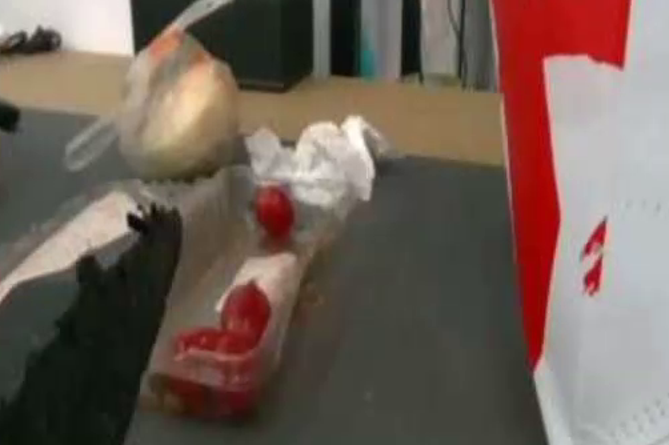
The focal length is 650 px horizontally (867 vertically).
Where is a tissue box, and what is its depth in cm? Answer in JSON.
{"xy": [260, 33], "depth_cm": 78.9}
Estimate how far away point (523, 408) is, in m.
0.315
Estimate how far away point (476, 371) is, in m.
0.339
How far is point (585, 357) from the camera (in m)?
0.251
